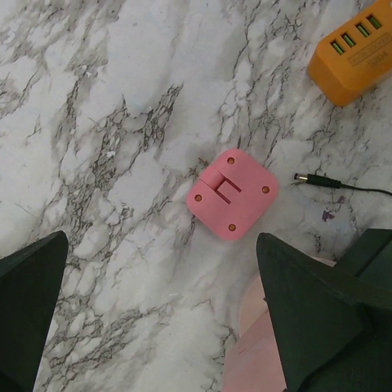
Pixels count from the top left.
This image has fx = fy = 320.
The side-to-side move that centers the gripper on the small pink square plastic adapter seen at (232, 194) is 2.0 inches to the right.
